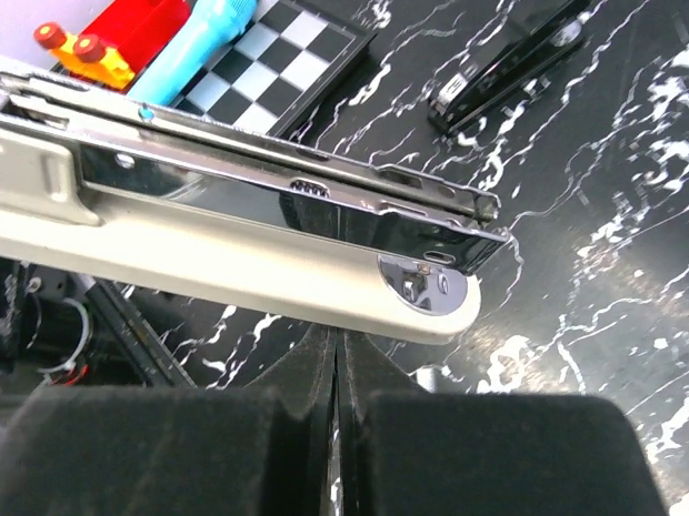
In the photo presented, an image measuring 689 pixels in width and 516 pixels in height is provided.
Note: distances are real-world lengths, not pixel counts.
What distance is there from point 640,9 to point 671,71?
68 millimetres

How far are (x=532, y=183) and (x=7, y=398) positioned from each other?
499 millimetres

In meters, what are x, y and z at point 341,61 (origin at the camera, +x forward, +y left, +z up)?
(0.401, 0.003, 0.181)

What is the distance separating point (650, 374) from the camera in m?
0.28

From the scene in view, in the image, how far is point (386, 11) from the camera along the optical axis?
0.44m

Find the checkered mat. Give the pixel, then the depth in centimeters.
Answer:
(291, 61), 41.6 centimeters

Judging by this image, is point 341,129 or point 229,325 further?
point 341,129

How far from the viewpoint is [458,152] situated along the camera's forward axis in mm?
366

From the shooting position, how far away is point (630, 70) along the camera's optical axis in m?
0.35

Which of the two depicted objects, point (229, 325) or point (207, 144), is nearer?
point (207, 144)

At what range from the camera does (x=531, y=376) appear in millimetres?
298

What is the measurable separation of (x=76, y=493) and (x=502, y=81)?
0.39 m

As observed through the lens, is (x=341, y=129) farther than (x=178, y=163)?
Yes

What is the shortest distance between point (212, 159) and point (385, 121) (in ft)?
1.04

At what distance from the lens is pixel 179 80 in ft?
1.37

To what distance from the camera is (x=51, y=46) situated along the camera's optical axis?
1.404 feet

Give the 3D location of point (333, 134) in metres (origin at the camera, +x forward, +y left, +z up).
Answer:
(0.403, 0.010, 0.114)

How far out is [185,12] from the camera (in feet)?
1.50
